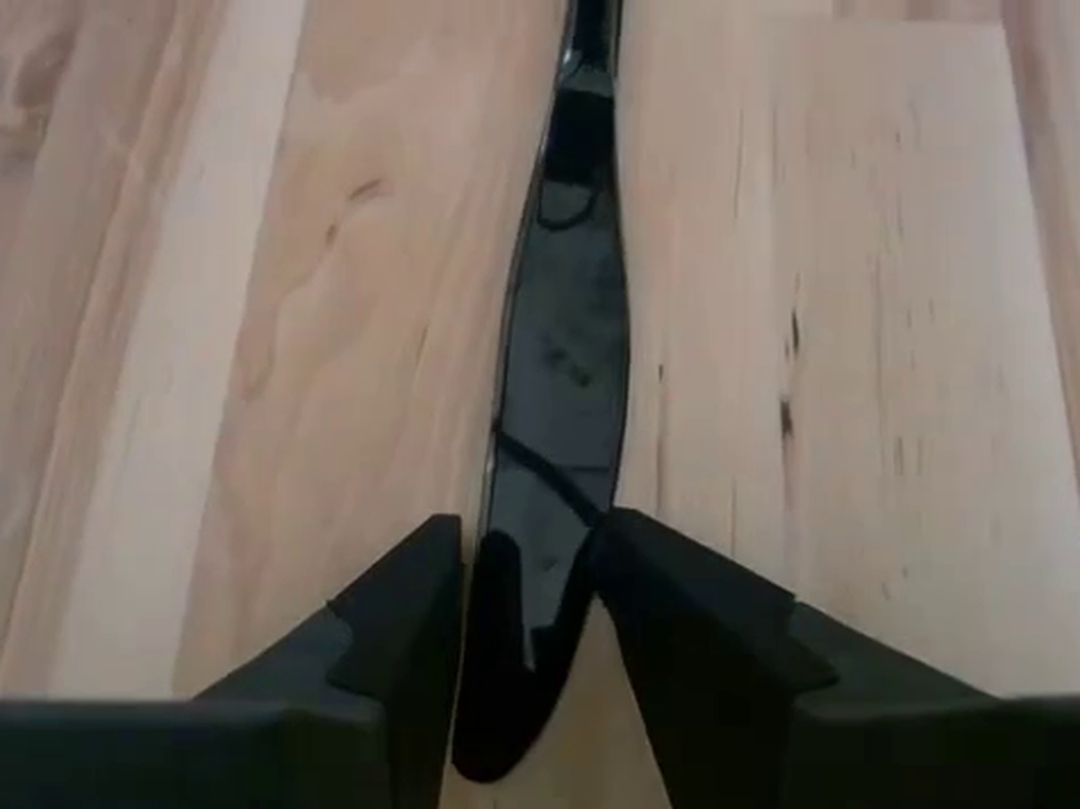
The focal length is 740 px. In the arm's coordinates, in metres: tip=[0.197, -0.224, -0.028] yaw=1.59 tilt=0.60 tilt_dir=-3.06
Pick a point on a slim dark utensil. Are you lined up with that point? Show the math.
Slim dark utensil: at (560, 342)
Going straight down, the gripper lands at: (538, 544)
Gap right in the image ≈ 0.002 m
Gap up in the image ≈ 0.024 m
Image right, in the arm's axes = (cos(yaw), sin(yaw)) = (cos(1.59), sin(1.59)) = (-0.019, 1.000)
Image up, in the arm's axes = (-sin(yaw), cos(yaw)) = (-1.000, -0.019)
Move = gap right × image right + gap up × image up = 0.002 × (-0.019, 1.000) + 0.024 × (-1.000, -0.019) = (-0.024, 0.002) m
New position = tip + move = (0.197, -0.224) + (-0.024, 0.002) = (0.173, -0.222) m
Distance to move = √((-0.024)² + 0.002²) = 0.024 m
Lined up (within 0.02 m)? 0.024 ≥ 0.02, so no
